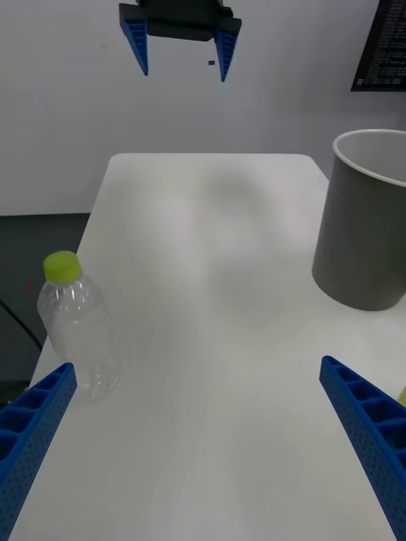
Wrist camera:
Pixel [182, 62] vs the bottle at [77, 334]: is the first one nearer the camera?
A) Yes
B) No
B
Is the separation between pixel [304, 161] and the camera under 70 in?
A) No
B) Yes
B
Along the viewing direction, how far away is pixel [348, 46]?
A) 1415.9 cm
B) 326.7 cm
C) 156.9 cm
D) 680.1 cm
C
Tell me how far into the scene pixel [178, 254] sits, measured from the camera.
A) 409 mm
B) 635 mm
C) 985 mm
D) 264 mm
B
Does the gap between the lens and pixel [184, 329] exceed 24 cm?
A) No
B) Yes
B
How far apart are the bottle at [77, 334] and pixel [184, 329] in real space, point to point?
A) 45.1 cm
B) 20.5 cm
B
